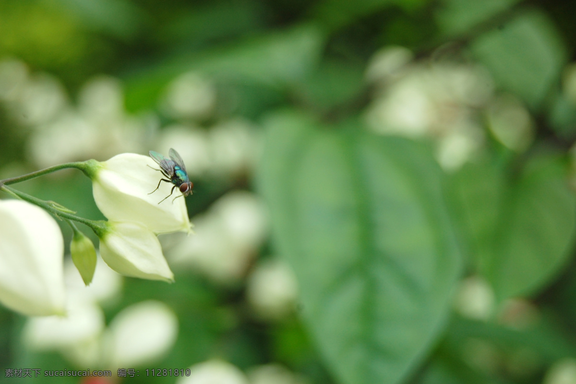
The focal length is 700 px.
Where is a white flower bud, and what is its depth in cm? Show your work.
Position in the image: (136, 194)
Opposite edges: (95, 167), (189, 227)
Size in the image = √((189 - 95)² + (227 - 167)²) = 112 px
True size ≈ 1.8 cm
Distance = focal length · true size / size in the image = 700 · 1.8 / 112 = 11.2 cm
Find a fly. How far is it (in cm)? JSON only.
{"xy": [172, 173], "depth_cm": 12.0}
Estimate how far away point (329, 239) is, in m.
0.16
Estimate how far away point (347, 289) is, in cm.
15.5
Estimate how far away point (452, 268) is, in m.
0.16
